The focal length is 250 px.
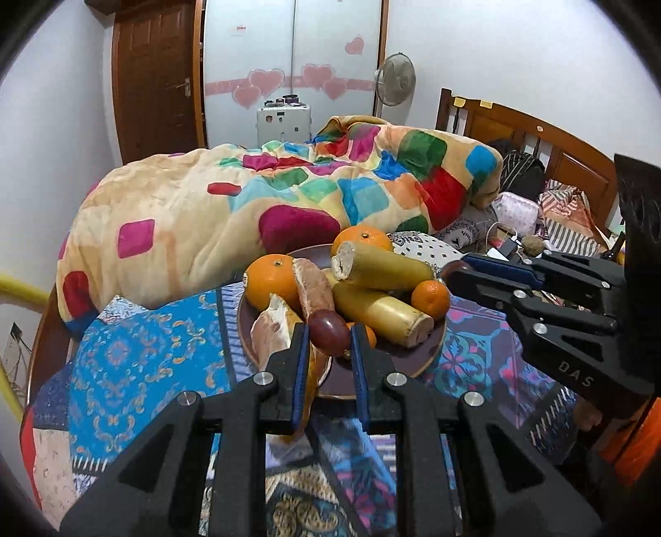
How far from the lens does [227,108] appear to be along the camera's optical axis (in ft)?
4.997

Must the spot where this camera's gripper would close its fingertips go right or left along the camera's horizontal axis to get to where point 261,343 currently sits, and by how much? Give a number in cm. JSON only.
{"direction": "left", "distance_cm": 5.2}

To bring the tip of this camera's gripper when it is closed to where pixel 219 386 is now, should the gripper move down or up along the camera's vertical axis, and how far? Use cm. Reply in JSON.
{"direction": "down", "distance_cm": 6.6}

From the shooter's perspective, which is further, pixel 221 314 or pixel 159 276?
pixel 159 276

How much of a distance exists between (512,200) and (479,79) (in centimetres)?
92.7

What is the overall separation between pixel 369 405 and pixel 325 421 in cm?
11.8

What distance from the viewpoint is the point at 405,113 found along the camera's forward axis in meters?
1.705

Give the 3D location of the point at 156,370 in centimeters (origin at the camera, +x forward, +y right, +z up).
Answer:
(18.3, -16.5, -9.9)

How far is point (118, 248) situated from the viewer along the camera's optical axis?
375 millimetres

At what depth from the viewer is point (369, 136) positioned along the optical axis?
0.798 metres

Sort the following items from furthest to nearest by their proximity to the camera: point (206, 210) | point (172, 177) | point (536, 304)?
point (172, 177) > point (206, 210) > point (536, 304)

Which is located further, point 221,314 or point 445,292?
point 221,314

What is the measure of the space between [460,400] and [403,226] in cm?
52.0

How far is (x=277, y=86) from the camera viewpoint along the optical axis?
1.560m

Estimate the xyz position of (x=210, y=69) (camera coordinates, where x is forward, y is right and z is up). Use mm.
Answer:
(1273, -879, 1434)

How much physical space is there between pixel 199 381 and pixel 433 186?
2.198 ft

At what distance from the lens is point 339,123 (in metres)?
0.973

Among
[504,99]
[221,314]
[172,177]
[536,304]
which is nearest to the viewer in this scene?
[536,304]

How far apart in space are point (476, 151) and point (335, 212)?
426 mm

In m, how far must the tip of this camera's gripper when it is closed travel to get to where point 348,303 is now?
0.087

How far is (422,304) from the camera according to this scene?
0.681ft

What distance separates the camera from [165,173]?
58.5 cm

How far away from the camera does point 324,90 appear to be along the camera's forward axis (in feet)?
5.574

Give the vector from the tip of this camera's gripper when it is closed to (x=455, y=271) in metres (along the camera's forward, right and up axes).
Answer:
(0.006, 0.072, 0.032)

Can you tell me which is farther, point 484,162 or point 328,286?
point 484,162

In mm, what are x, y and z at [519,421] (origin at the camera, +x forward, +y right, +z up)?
(144, 163, -135)

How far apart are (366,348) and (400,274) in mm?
125
